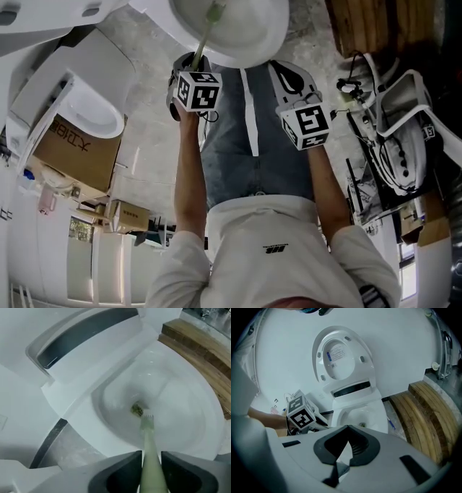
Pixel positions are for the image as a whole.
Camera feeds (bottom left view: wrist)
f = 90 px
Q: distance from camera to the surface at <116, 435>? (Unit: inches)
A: 8.3 in
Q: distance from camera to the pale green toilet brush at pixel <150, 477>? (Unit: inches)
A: 3.1 in
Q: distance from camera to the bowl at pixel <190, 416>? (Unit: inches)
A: 10.4 in
